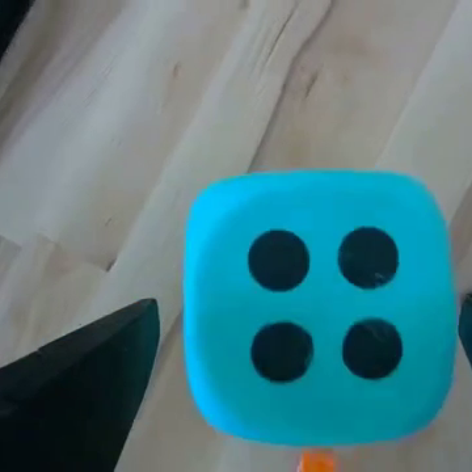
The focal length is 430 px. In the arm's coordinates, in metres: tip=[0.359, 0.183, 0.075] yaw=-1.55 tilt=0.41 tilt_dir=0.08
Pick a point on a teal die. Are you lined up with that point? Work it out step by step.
Teal die: at (316, 304)
Spot straight below the gripper: (311, 310)
Offset right in the picture ≈ 0.001 m
Offset up in the picture ≈ 0.002 m
Picture right, in the arm's axes = (cos(yaw), sin(yaw)) = (cos(-1.55), sin(-1.55)) = (0.021, -1.000)
Picture up, in the arm's axes = (-sin(yaw), cos(yaw)) = (1.000, 0.021)
Move = offset right × picture right + offset up × picture up = 0.001 × (0.021, -1.000) + 0.002 × (1.000, 0.021) = (0.002, -0.001) m
Goal = tip + move = (0.359, 0.183) + (0.002, -0.001) = (0.361, 0.182) m
Length of the move = √(0.002² + (-0.001)²) = 0.002 m
Lined up (within 0.02 m)? 0.002 < 0.02, so yes
